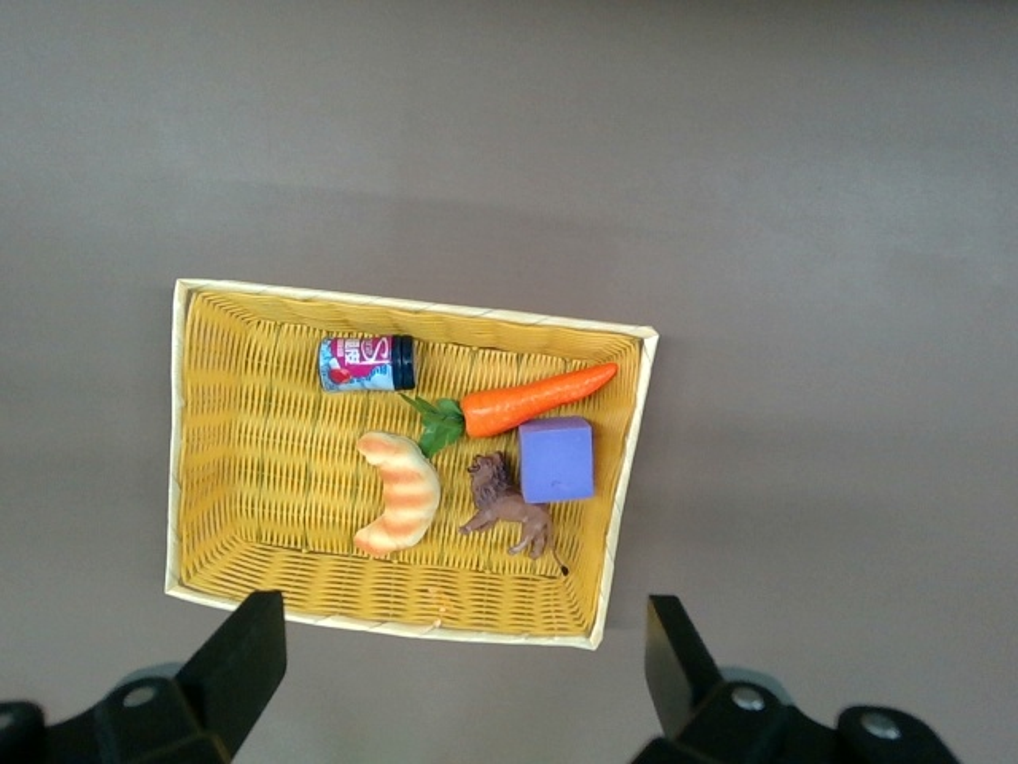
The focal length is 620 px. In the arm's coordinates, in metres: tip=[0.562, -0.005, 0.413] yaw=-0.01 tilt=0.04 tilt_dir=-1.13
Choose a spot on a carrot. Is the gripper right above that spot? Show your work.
Carrot: at (489, 413)
Going straight down, the gripper lands at: (488, 382)
Gap right in the picture ≈ 0.000 m
Gap up in the picture ≈ -0.022 m
Picture right, in the arm's axes = (cos(yaw), sin(yaw)) = (cos(-0.01), sin(-0.01)) = (1.000, -0.010)
Picture up, in the arm's axes = (-sin(yaw), cos(yaw)) = (0.010, 1.000)
Move = gap right × picture right + gap up × picture up = 0.000 × (1.000, -0.010) + (-0.022) × (0.010, 1.000) = (0.000, -0.022) m
New position = tip + move = (0.562, -0.005) + (0.000, -0.022) = (0.562, -0.027) m
Length of the move = √(0.000² + (-0.022)²) = 0.022 m
Lined up (within 0.02 m)? 0.022 ≥ 0.02, so no
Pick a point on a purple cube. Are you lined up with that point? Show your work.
Purple cube: at (557, 446)
Going straight down, the gripper lands at: (488, 382)
Gap right in the picture ≈ 0.057 m
Gap up in the picture ≈ -0.047 m
Picture right, in the arm's axes = (cos(yaw), sin(yaw)) = (cos(-0.01), sin(-0.01)) = (1.000, -0.010)
Picture up, in the arm's axes = (-sin(yaw), cos(yaw)) = (0.010, 1.000)
Move = gap right × picture right + gap up × picture up = 0.057 × (1.000, -0.010) + (-0.047) × (0.010, 1.000) = (0.057, -0.048) m
New position = tip + move = (0.562, -0.005) + (0.057, -0.048) = (0.619, -0.053) m
Length of the move = √(0.057² + (-0.048)²) = 0.075 m
Lined up (within 0.02 m)? 0.075 ≥ 0.02, so no
